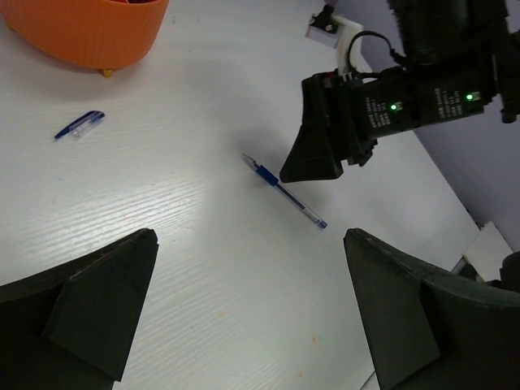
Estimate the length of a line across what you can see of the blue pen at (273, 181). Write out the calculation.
True size ≈ 13.8 cm
Edge pixels: (242, 154), (326, 227)
Apparent size = √((326 − 242)² + (227 − 154)²) = 111 px
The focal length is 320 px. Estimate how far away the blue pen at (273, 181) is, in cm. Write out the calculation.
Depth = focal length × true size / apparent size = 320 × 13.8 / 111 = 39.8 cm
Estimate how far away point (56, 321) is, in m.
0.08
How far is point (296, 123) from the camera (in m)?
0.47
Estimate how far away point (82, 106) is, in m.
0.30
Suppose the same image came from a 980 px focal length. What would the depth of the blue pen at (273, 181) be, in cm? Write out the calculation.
Depth = focal length × true size / apparent size = 980 × 13.8 / 111 = 121.8 cm
